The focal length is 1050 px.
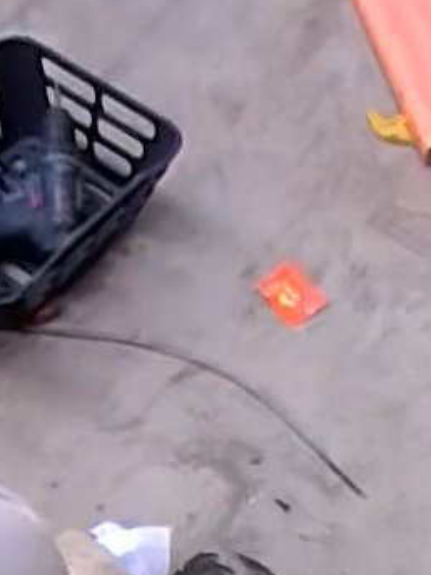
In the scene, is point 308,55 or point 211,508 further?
point 308,55

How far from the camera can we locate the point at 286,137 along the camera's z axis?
135.0 cm

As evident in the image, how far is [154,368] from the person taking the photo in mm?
1084

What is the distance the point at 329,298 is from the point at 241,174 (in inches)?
8.57

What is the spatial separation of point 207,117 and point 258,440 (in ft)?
1.559

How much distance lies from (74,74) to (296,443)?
0.483 metres

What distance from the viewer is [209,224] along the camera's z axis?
1.243 metres

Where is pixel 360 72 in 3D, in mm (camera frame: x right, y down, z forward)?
(184, -271, 1405)

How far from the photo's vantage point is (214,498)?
3.293 ft

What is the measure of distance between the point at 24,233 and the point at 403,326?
1.387 feet

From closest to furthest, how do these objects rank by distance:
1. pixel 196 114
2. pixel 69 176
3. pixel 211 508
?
1. pixel 211 508
2. pixel 69 176
3. pixel 196 114

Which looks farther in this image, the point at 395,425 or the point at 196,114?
the point at 196,114

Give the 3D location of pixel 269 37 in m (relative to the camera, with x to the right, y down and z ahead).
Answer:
(0.070, -0.324, 1.442)

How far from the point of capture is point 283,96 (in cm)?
138.6

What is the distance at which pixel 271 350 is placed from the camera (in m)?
1.114

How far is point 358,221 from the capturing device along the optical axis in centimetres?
123.5

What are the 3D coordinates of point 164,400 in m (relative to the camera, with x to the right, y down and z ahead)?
(-0.052, 0.114, 1.060)

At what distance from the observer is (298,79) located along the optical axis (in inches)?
55.28

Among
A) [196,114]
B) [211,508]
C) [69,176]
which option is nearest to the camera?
[211,508]

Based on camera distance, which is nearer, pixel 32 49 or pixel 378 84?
pixel 32 49

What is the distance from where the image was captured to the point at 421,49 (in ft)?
4.622

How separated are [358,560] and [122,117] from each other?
1.800 ft

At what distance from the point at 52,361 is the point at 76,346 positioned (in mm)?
34
